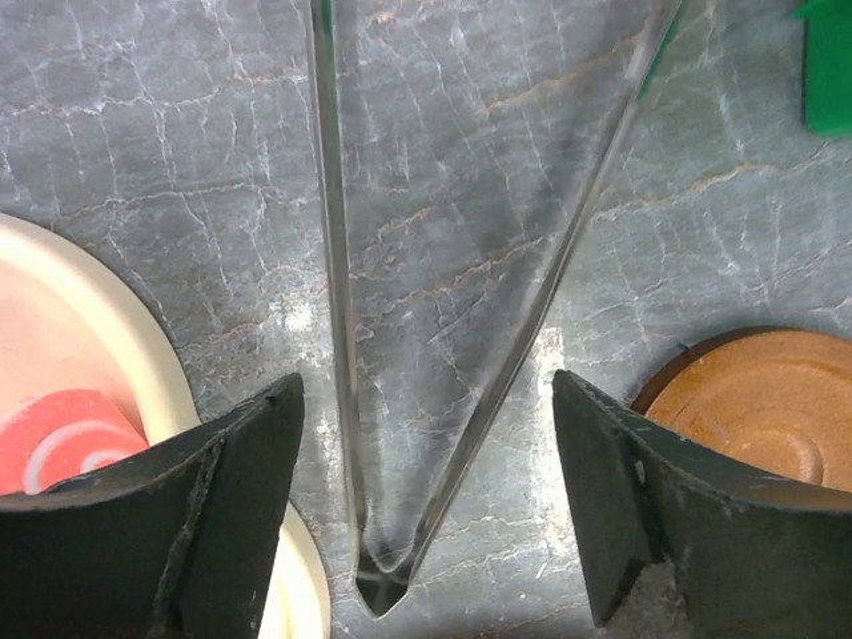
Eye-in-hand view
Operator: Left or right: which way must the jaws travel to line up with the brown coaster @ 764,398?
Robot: right
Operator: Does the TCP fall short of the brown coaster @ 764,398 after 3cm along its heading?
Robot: no
